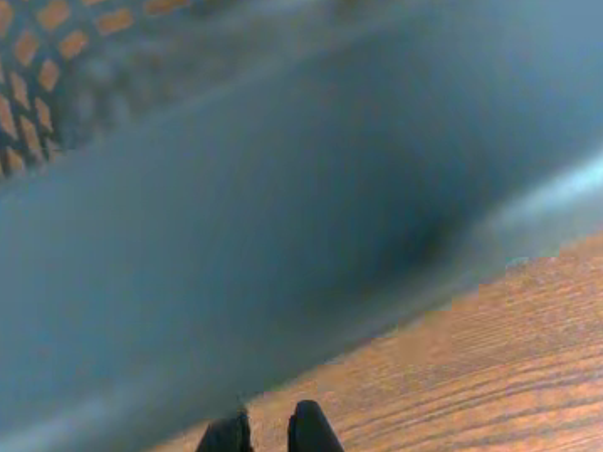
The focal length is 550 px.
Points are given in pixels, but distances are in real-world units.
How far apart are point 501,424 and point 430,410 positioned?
3.7cm

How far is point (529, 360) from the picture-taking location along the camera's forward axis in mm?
295

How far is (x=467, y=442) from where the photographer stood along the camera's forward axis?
27.9cm

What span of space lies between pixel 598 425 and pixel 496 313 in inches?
2.95

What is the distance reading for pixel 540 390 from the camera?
289 millimetres

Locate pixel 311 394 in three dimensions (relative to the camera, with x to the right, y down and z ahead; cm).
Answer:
(0.5, 9.0, 29.1)

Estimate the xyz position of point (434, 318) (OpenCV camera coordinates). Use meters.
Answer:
(0.074, 0.052, 0.306)

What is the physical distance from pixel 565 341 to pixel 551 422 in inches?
1.75

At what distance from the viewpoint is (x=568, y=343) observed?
29.8 centimetres

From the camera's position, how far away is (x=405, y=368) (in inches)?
11.62

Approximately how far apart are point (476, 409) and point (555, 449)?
43 millimetres

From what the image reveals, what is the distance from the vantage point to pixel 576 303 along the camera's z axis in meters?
0.307

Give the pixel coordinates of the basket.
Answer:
[256,271]

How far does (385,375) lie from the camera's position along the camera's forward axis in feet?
0.965

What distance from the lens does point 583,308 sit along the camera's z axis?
0.306 metres
